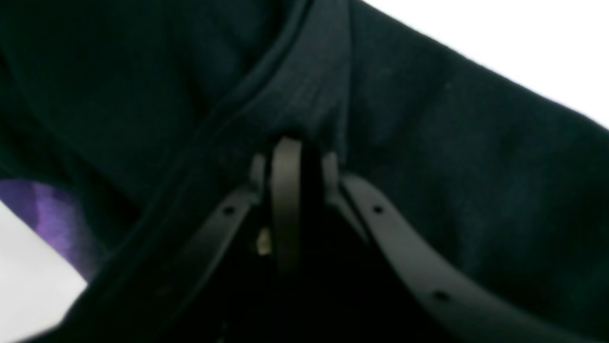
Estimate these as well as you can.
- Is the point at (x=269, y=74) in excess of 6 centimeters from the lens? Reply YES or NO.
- YES.
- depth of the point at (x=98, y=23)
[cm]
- It's about 13.4 centimeters away.
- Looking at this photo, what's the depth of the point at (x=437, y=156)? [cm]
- About 12.3 centimeters.
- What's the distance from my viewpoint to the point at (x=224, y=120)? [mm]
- The point at (x=224, y=120) sits about 119 millimeters away.
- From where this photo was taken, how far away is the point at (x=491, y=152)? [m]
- The depth is 0.122 meters.
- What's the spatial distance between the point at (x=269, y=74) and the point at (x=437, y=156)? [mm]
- They're about 70 millimeters apart.
